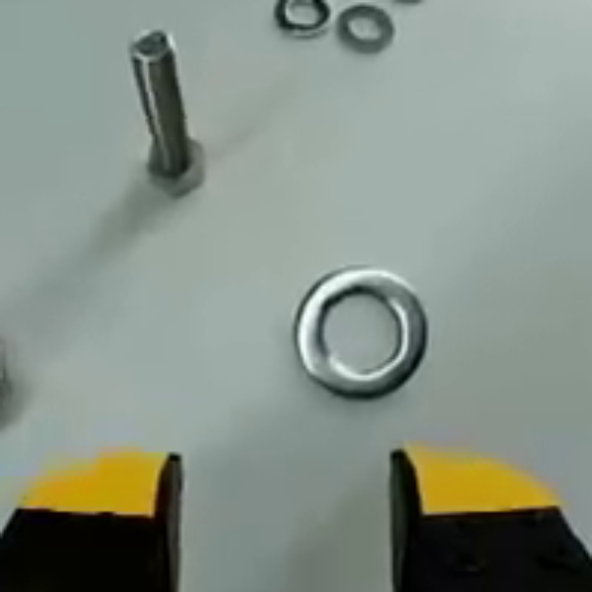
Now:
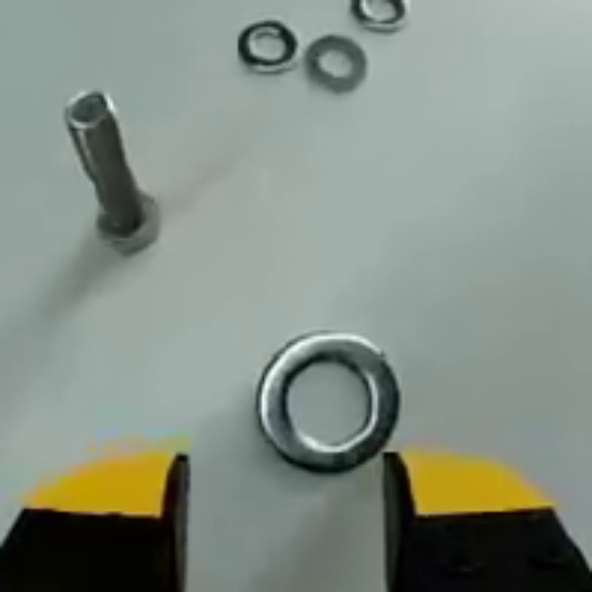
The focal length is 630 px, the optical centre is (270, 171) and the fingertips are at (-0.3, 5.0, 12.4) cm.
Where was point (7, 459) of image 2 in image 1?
[53, 390]
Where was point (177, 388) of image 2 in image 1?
[219, 320]
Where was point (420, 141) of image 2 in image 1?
[445, 101]
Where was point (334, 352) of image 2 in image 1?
[367, 286]
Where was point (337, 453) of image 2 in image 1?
[369, 380]
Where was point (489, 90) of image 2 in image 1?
[508, 58]
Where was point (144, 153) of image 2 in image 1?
[189, 105]
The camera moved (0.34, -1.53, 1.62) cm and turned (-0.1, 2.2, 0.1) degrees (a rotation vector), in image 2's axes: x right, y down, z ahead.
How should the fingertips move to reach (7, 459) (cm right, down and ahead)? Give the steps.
Same point in image 1: (53, 390)
Lens distortion: too large to triangulate
Estimated depth: about 14.2 cm
Right of the camera: about -6.9 cm
Down from the camera: about 7.5 cm
From the fingertips = (right, down, depth) - fingertips = (-6.9, 7.5, 14.2) - (-0.3, 5.0, 12.4) = (-6.6, 2.5, 1.8) cm
Between the fingers? no
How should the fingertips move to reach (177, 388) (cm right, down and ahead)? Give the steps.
Same point in image 1: (219, 320)
Lens distortion: too large to triangulate
Estimated depth: about 15.6 cm
Right of the camera: about -2.4 cm
Down from the camera: about 5.6 cm
From the fingertips = (right, down, depth) - fingertips = (-2.4, 5.6, 15.6) - (-0.3, 5.0, 12.4) = (-2.1, 0.6, 3.2) cm
Between the fingers? no
